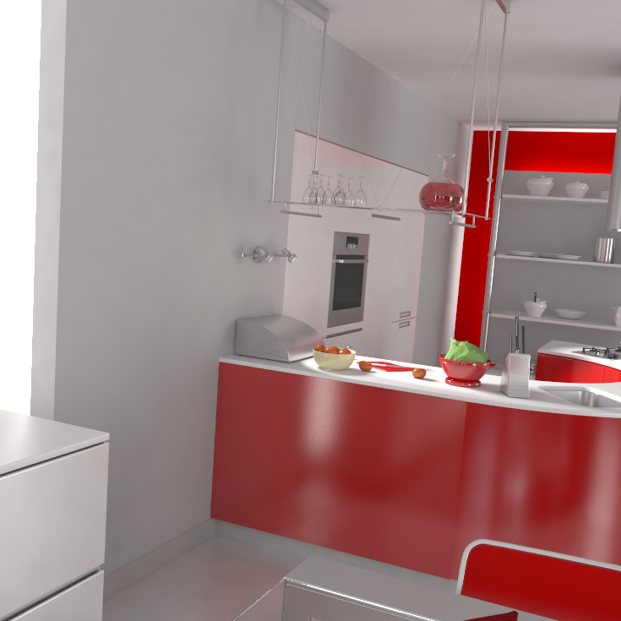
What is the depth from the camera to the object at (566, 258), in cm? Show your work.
Edges: (555, 256), (580, 258)
Physical span across the view ≈ 21.5 cm
Apparent span = √((580 - 555)² + (258 - 256)²) = 25 px
Focal length ≈ 750 px
Distance from the camera = focal length · physical span / apparent span = 750 · 21.5 / 25 = 645.0 cm
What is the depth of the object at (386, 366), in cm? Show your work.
Edges: (360, 367), (416, 368)
Physical span across the view ≈ 27.2 cm
Apparent span = √((416 - 360)² + (368 - 367)²) = 56 px
Distance from the camera = focal length · physical span / apparent span = 750 · 27.2 / 56 = 364.3 cm
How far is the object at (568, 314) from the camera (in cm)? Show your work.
Edges: (554, 310), (585, 313)
Physical span across the view ≈ 27.2 cm
Apparent span = √((585 - 554)² + (313 - 310)²) = 31 px
Distance from the camera = focal length · physical span / apparent span = 750 · 27.2 / 31 = 658.1 cm
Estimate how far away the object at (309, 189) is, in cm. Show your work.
Edges: (311, 174), (307, 203)
Physical span across the view ≈ 14.2 cm
Apparent span = √((311 - 307)² + (203 - 174)²) = 29 px
Distance from the camera = focal length · physical span / apparent span = 750 · 14.2 / 29 = 367.2 cm
